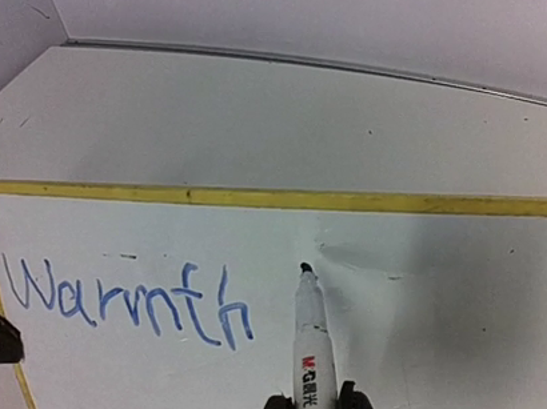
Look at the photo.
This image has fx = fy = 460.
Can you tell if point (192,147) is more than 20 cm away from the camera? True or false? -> true
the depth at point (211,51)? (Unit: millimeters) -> 671 mm
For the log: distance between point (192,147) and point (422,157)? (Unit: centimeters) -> 24.3 cm
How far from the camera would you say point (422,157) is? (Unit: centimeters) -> 42.4 cm
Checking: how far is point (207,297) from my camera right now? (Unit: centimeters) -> 16.7 cm
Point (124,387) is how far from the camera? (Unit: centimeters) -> 19.2 cm
